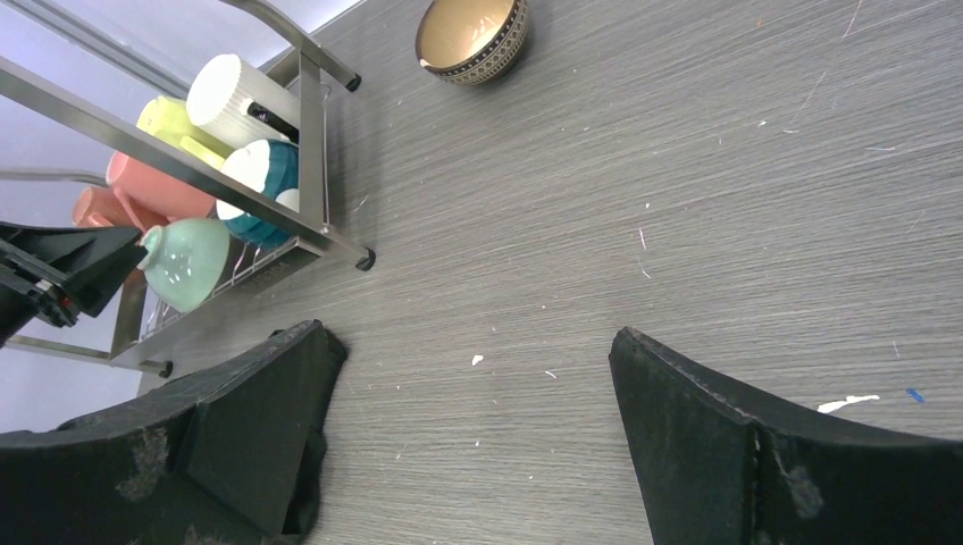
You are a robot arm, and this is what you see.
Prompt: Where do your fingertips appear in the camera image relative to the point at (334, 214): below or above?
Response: In the camera image, the fingertips are below the point at (334, 214).

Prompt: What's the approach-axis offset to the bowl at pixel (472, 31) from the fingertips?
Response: About 354 millimeters, forward only.

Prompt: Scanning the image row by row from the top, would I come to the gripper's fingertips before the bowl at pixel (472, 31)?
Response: No.

